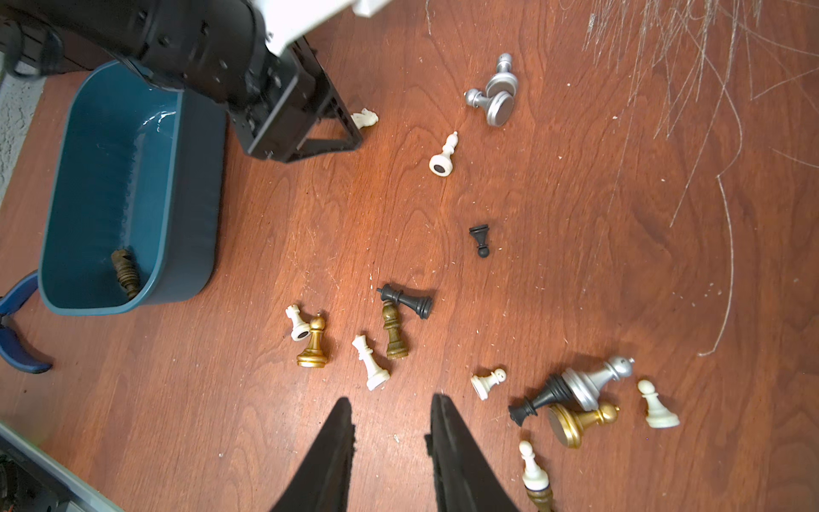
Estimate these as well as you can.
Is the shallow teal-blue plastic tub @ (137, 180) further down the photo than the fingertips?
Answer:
no
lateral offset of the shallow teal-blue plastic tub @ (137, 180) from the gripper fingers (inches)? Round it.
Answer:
12 inches to the left
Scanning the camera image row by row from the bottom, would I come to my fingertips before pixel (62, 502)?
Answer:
no
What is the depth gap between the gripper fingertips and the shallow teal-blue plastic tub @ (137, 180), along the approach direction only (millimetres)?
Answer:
282 millimetres
